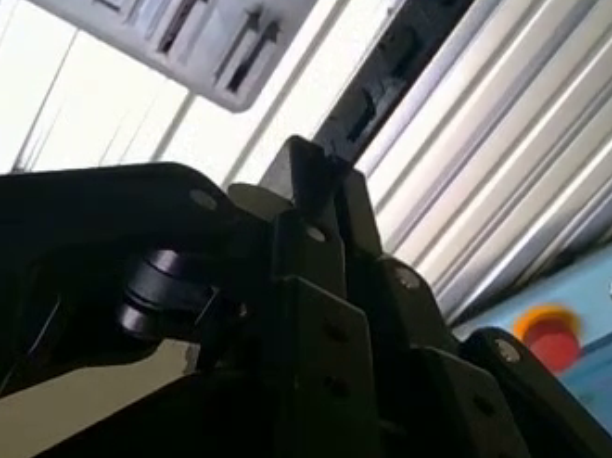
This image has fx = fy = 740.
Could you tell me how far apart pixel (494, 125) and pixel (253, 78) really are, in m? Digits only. 0.131
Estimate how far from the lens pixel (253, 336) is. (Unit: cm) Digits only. 9.6
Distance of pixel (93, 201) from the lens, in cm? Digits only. 9.8
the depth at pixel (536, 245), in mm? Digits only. 420
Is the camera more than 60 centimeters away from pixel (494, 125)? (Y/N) N
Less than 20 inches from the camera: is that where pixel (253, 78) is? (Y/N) Y
